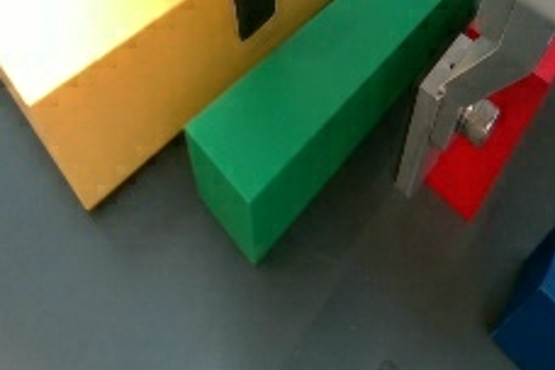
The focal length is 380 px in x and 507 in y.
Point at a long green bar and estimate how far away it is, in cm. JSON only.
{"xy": [271, 142], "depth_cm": 14.2}
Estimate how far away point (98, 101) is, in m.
0.142
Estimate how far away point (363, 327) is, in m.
0.150
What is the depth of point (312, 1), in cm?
22.4
